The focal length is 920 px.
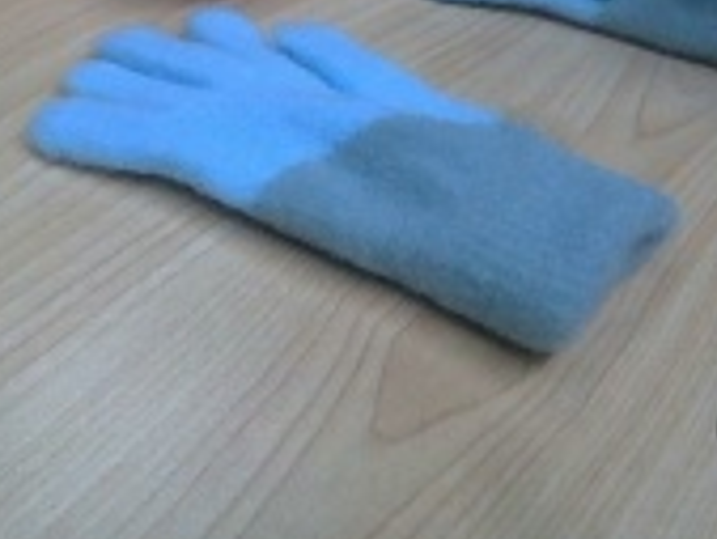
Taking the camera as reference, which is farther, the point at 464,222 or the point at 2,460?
the point at 464,222

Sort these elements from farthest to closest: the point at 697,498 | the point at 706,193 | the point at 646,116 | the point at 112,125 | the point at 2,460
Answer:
the point at 646,116, the point at 706,193, the point at 112,125, the point at 697,498, the point at 2,460

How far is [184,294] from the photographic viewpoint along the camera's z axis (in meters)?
0.175

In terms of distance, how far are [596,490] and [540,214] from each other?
2.14 inches

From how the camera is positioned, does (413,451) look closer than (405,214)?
Yes

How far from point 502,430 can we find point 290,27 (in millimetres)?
126

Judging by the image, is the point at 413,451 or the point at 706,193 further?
the point at 706,193

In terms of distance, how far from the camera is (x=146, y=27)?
22.9 centimetres

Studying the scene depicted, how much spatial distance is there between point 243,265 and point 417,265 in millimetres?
34

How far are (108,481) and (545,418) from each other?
0.077 metres

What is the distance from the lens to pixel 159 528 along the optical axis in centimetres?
13.8

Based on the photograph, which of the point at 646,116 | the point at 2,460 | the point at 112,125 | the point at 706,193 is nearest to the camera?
the point at 2,460

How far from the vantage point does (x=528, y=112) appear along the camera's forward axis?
0.249 m

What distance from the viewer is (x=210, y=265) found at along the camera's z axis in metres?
0.183

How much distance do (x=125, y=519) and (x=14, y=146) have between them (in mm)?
99

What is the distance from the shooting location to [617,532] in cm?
15.6

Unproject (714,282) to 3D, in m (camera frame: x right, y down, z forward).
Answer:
(0.073, 0.002, 0.209)

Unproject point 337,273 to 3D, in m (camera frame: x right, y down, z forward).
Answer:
(-0.005, 0.001, 0.188)

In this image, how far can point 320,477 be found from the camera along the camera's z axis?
0.151m

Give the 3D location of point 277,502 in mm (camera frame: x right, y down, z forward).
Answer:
(-13, 36, 146)

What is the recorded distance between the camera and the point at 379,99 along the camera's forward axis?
22.2 centimetres

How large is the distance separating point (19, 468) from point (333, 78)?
12.6 cm

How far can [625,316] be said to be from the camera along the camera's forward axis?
196 mm
